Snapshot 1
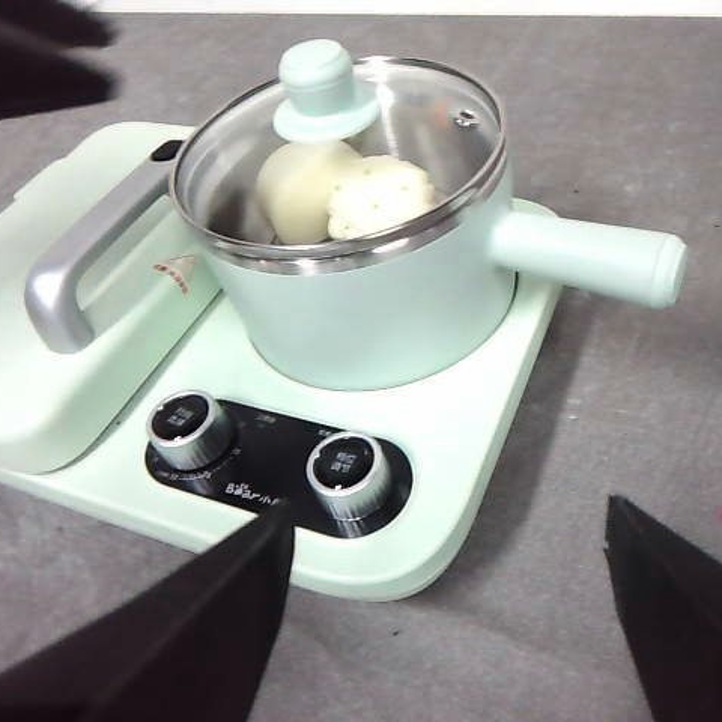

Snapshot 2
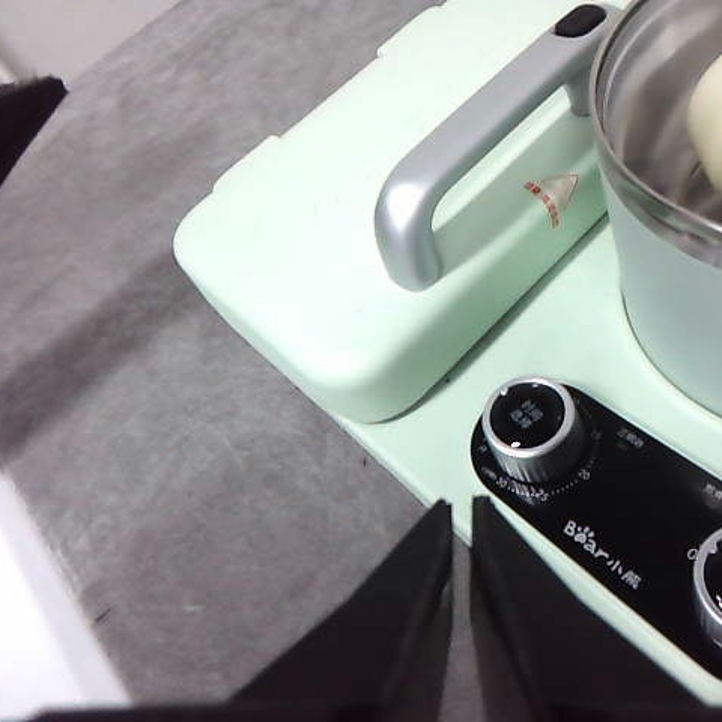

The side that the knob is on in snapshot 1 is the left.
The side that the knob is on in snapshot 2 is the right.
